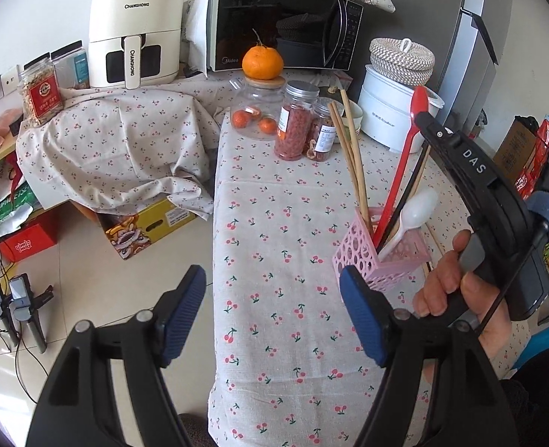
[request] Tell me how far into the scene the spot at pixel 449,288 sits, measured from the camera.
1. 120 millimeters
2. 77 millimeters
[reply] 1. 120 millimeters
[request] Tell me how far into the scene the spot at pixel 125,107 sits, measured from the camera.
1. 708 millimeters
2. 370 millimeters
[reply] 2. 370 millimeters
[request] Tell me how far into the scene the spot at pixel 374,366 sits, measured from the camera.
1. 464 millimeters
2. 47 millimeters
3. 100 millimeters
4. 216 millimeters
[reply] 4. 216 millimeters
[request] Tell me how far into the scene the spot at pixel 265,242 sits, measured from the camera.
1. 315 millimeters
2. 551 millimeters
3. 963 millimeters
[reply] 1. 315 millimeters
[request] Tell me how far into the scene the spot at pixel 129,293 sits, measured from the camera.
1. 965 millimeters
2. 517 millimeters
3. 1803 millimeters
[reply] 2. 517 millimeters
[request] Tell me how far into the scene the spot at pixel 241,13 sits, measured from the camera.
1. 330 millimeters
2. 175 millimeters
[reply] 1. 330 millimeters
